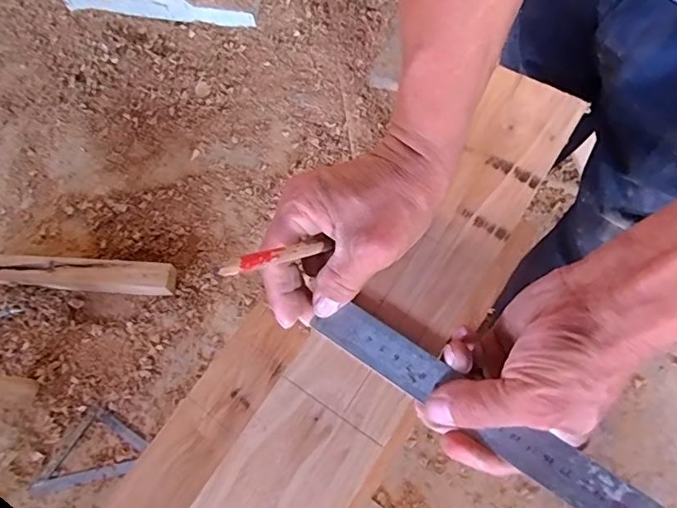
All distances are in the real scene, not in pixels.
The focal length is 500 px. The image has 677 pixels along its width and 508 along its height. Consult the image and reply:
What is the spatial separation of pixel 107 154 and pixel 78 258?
328mm

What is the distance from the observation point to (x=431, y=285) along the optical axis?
0.338 m

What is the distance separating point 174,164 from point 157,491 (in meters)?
0.993

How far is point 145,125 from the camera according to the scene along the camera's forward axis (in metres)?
1.329

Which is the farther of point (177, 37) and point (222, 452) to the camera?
point (177, 37)

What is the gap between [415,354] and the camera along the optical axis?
31.5 centimetres

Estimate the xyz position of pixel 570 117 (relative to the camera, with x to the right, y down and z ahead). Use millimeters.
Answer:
(177, -104, 388)

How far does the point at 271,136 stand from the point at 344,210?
107.8 cm

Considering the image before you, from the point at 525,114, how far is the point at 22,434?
111.8 centimetres

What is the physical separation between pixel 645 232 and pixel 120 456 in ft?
3.361

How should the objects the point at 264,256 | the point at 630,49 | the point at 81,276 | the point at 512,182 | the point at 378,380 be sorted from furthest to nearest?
the point at 81,276, the point at 630,49, the point at 512,182, the point at 378,380, the point at 264,256

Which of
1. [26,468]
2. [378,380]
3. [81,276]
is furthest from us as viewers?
[81,276]

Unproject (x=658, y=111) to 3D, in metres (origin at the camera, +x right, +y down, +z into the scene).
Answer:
(0.284, -0.127, 0.456)

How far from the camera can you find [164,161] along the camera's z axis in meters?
1.291

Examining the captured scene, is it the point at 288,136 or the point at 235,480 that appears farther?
the point at 288,136

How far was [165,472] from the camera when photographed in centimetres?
45.4

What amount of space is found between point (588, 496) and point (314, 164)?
107.6 cm

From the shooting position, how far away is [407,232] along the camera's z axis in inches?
11.39

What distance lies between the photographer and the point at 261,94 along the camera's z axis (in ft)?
4.446

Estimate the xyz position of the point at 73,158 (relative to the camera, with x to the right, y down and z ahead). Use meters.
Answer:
(-0.704, -0.254, 1.288)

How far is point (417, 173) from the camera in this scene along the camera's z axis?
29.4cm

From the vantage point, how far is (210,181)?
1.263 metres
